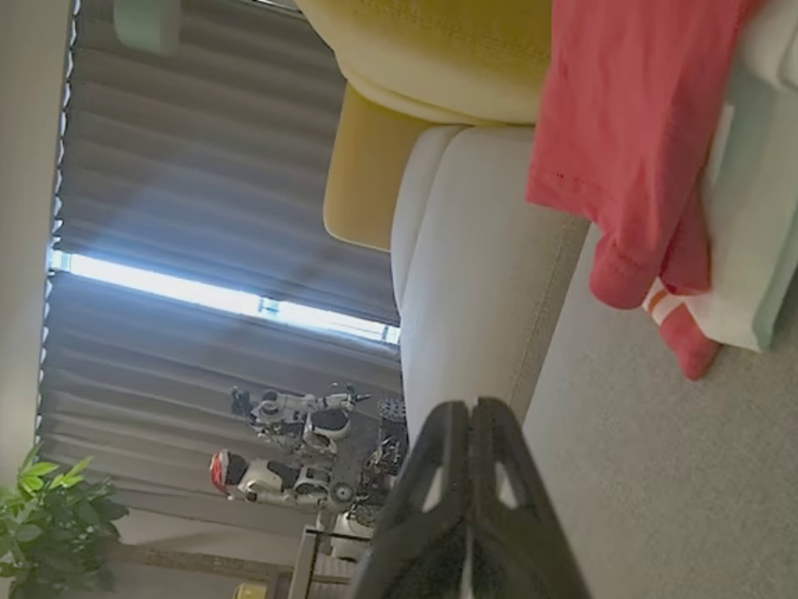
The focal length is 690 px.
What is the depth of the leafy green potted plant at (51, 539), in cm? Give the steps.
Actual span ~ 63.0 cm
Edge pixels: (13, 484), (85, 588)
Apparent span = sqrt((85 - 13)**2 + (588 - 484)**2) = 126 px
Distance = focal length * actual span / apparent span = 690 * 63.0 / 126 = 345.0 cm
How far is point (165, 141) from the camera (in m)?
3.584
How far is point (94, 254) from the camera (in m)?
3.736
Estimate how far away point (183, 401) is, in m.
4.038
